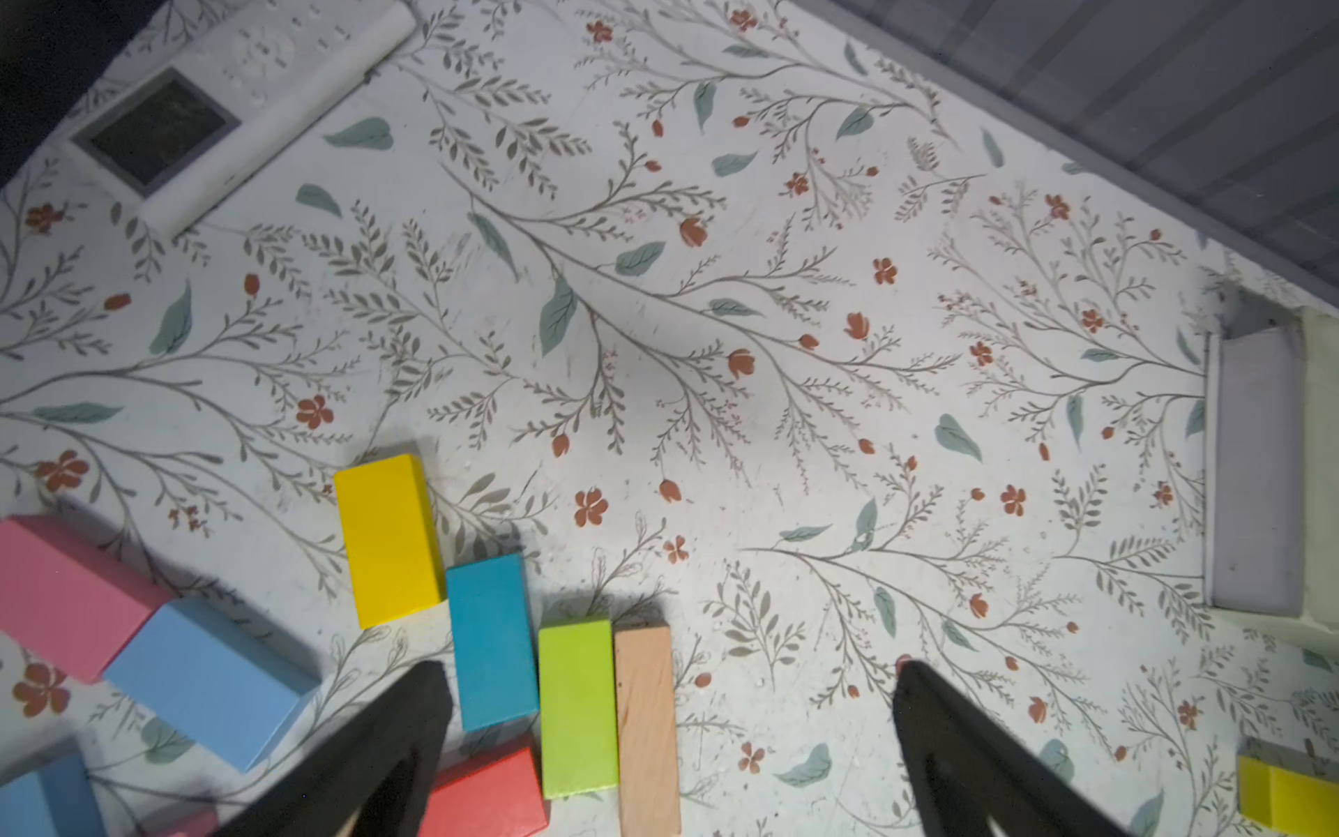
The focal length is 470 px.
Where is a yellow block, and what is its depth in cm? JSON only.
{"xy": [386, 541], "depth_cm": 19.2}
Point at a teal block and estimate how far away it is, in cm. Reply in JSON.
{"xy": [493, 641], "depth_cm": 19.2}
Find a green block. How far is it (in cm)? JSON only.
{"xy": [577, 706], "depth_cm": 19.4}
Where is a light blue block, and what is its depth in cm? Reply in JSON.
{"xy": [211, 686], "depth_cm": 17.2}
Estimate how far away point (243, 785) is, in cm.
18.0
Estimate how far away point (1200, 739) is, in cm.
25.6
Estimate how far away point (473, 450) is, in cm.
21.8
